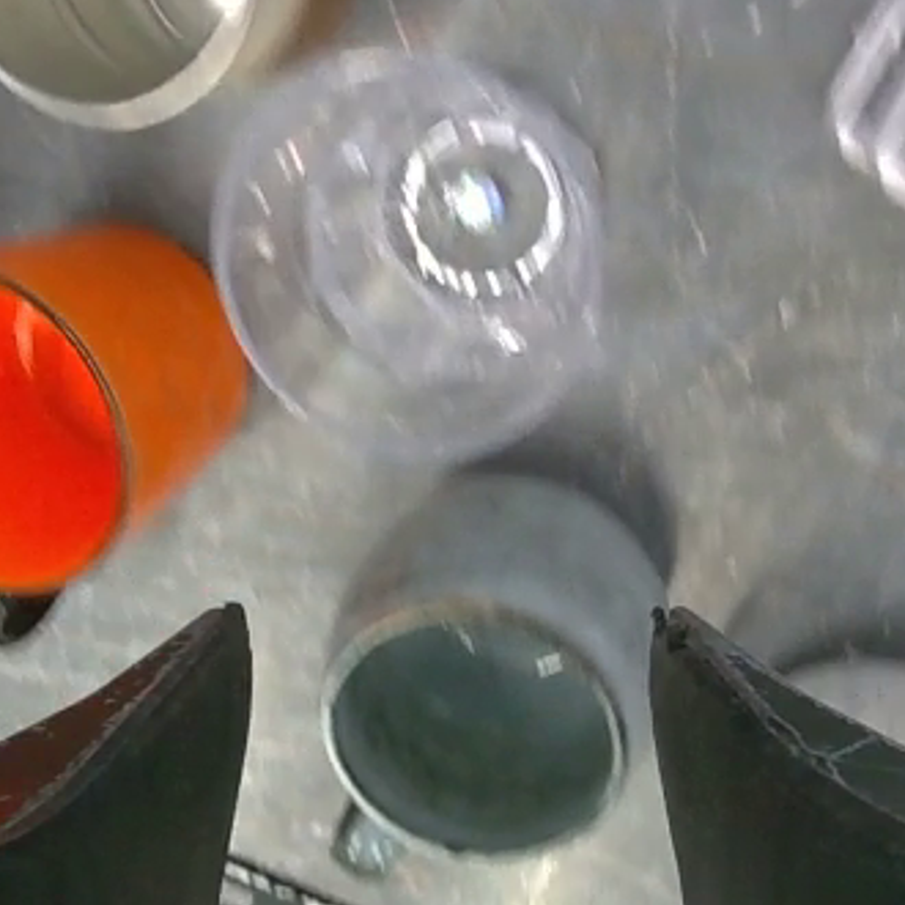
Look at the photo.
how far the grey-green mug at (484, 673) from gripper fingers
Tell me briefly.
Straight-line range from the fingertips to the grey-green mug at (484, 673): 16.7 cm.
